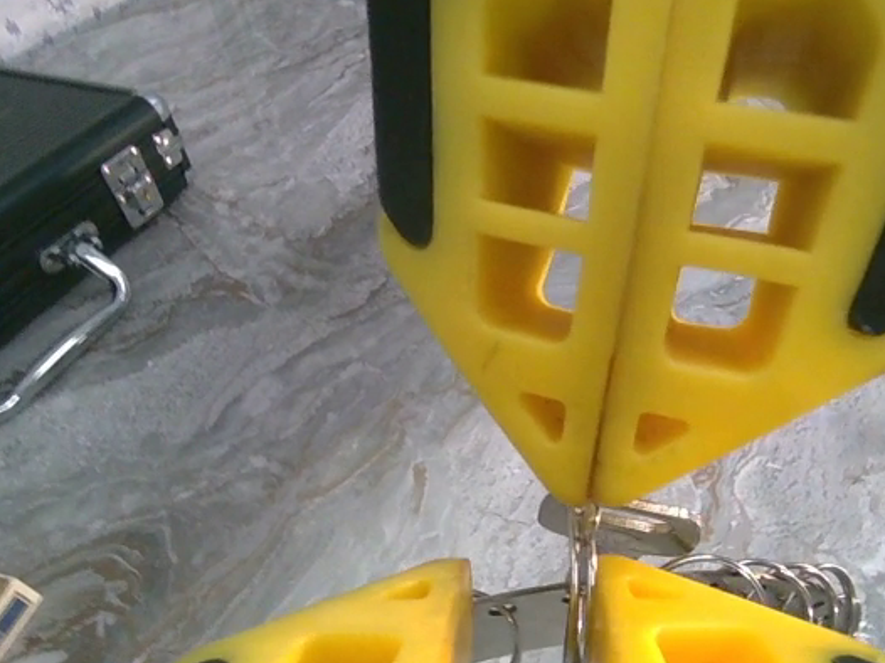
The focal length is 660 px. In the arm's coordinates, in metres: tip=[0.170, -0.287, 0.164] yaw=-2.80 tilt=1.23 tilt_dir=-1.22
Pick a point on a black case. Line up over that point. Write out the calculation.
Black case: pixel (54, 164)
Going straight down, the gripper lands at: (525, 594)
Error right in the image ≈ -0.240 m
Error up in the image ≈ 0.257 m
Image right, in the arm's axes = (cos(yaw), sin(yaw)) = (cos(-2.80), sin(-2.80)) = (-0.942, -0.335)
Image up, in the arm's axes = (-sin(yaw), cos(yaw)) = (0.335, -0.942)
Move = error right × image right + error up × image up = -0.240 × (-0.942, -0.335) + 0.257 × (0.335, -0.942) = (0.312, -0.162) m
Goal = tip + move = (0.170, -0.287) + (0.312, -0.162) = (0.482, -0.449) m
Length of the move = √(0.312² + (-0.162)²) = 0.352 m
Already lined up (within 0.02 m)? 0.352 ≥ 0.02, so no
